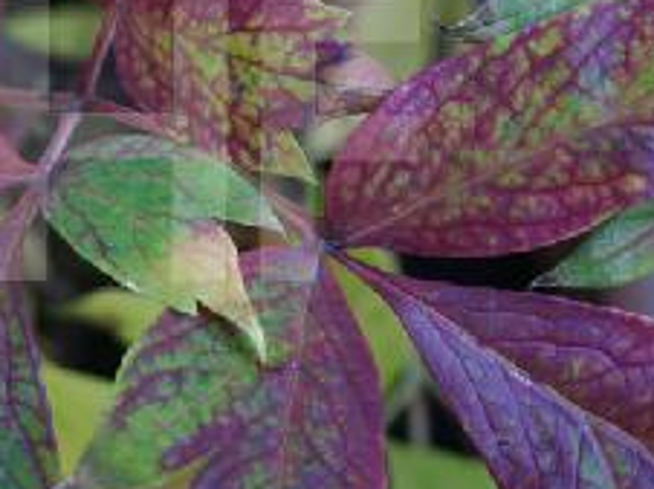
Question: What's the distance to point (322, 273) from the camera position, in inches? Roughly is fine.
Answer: Around 15 in.

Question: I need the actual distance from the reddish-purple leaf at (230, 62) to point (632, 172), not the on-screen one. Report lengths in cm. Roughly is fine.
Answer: Around 6 cm, point to point.

